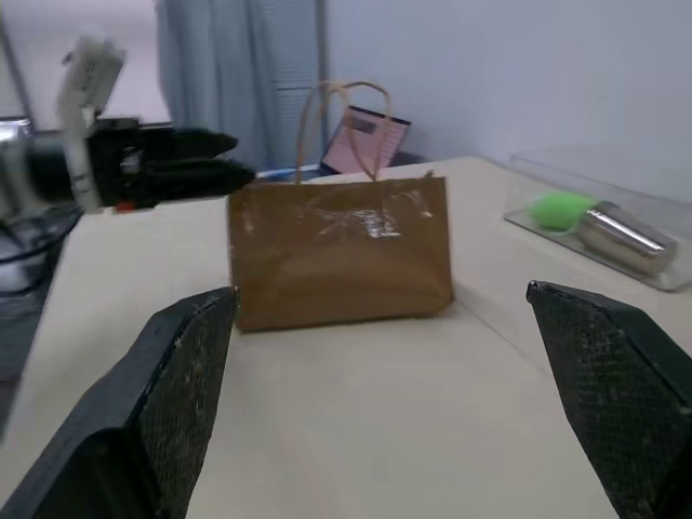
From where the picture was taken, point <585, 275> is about 460mm away.
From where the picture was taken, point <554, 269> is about 471mm away.
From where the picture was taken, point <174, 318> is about 77mm away.
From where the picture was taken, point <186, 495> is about 71mm away.
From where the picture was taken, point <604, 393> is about 74mm away.
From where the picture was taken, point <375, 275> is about 380mm away.
